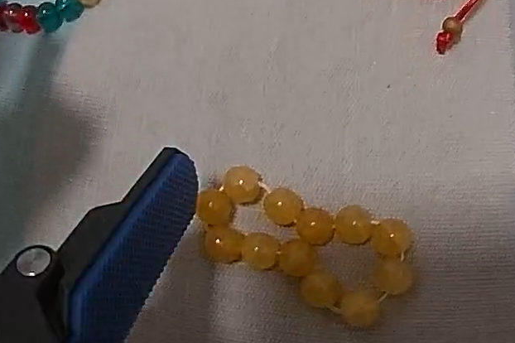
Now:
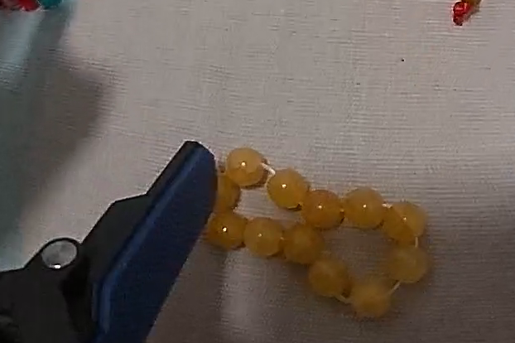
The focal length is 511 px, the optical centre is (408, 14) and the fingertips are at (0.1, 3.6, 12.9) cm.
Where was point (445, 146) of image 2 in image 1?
[429, 169]
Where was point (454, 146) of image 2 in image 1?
[437, 169]
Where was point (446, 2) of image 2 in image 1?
[430, 33]
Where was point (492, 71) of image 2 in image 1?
[473, 99]
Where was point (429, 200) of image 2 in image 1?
[414, 218]
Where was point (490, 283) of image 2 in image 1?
[472, 297]
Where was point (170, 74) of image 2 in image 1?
[169, 99]
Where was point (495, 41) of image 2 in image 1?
[476, 70]
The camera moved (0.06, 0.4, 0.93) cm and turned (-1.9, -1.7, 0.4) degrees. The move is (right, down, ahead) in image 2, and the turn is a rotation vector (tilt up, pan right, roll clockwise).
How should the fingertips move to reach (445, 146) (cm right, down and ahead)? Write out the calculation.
Match in image 1: (429, 169)
Lens distortion: small
Corrected for the turn = (429, 169) rotated by (1.9, 1.7, -0.4) degrees = (445, 151)
Parallax in y = 151 − 146 = 5 px, too small to triangulate
Depth ≈ 12.9 cm
Right of the camera = (x − centre x) × depth / focal length = (445 − 408) × 12.9 / 511 = 0.9 cm
Down from the camera = (y − centre y) × depth / focal length = (146 − 14) × 12.9 / 511 = 3.3 cm
From the fingertips = (right, down, depth) − fingertips = (0.9, 3.3, 12.9) − (0.1, 3.6, 12.9) = (0.8, -0.3, 0.0) cm
Between the fingers? yes
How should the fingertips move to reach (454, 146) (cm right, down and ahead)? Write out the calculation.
Match in image 1: (437, 169)
Lens distortion: small
Corrected for the turn = (437, 169) rotated by (1.9, 1.7, -0.4) degrees = (453, 151)
Parallax in y = 151 − 146 = 5 px, too small to triangulate
Depth ≈ 12.9 cm
Right of the camera = (x − centre x) × depth / focal length = (454 − 408) × 12.9 / 511 = 1.2 cm
Down from the camera = (y − centre y) × depth / focal length = (146 − 14) × 12.9 / 511 = 3.3 cm
From the fingertips = (right, down, depth) − fingertips = (1.2, 3.3, 12.9) − (0.1, 3.6, 12.9) = (1.1, -0.3, 0.0) cm
Between the fingers? yes
